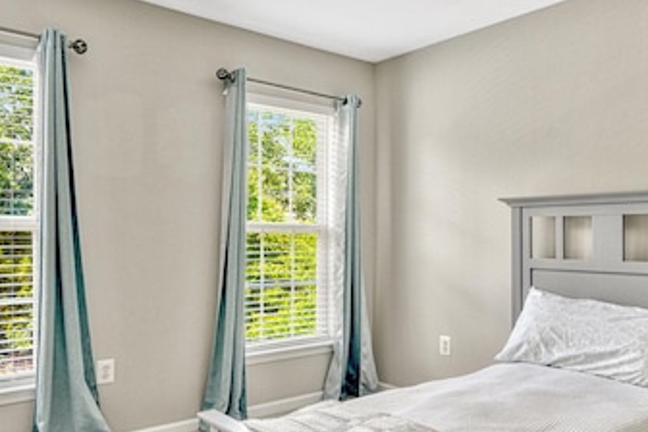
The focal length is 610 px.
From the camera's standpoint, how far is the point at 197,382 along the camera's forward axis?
3.57m

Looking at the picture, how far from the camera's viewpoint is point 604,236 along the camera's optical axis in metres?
3.11

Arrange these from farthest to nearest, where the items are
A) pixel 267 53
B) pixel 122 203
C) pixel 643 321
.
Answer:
pixel 267 53, pixel 122 203, pixel 643 321

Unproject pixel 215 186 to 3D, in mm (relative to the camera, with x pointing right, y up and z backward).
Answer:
(-653, 177, -3648)

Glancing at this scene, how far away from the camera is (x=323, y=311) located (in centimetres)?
428

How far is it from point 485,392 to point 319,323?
1.91 metres

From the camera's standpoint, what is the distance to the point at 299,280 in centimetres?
415

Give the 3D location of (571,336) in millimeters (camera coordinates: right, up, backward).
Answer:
(1164, -568, -2852)

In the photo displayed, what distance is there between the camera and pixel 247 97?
12.6ft

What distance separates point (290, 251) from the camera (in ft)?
13.5

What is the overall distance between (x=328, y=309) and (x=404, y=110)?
1.51 metres

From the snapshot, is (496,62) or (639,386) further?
(496,62)

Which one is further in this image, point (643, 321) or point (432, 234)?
point (432, 234)

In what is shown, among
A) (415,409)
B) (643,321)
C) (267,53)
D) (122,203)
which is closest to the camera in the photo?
(415,409)

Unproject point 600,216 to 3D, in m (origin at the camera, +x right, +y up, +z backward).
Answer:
(1.42, -0.01, -3.13)

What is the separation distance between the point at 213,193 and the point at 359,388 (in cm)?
172

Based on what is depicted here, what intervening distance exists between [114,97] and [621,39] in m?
2.67

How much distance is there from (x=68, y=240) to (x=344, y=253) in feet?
6.09

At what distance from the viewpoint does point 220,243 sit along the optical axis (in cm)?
364

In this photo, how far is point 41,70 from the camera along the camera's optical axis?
9.78 ft

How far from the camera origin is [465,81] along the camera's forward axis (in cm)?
394

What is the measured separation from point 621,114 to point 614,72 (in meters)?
0.23

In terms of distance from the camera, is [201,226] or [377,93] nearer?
[201,226]
